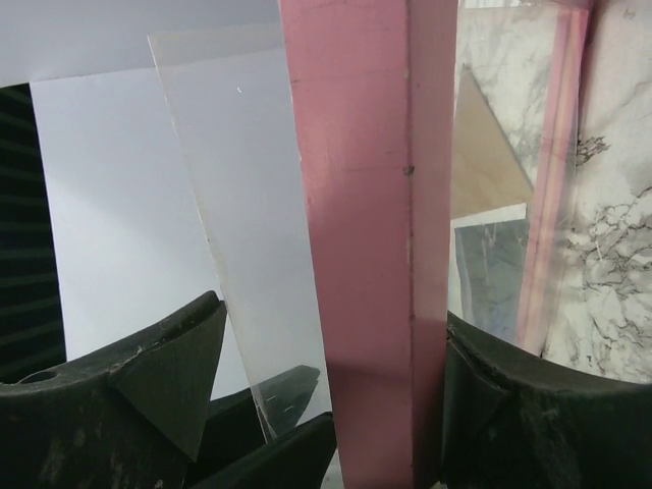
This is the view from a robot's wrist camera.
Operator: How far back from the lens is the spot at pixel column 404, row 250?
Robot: 8.1 cm
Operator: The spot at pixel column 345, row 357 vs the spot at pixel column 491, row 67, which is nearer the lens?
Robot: The spot at pixel column 345, row 357
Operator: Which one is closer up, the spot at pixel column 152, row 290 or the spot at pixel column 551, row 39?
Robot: The spot at pixel column 551, row 39
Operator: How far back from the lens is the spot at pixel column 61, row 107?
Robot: 90.7 cm
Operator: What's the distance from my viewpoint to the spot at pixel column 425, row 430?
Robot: 9.9 cm
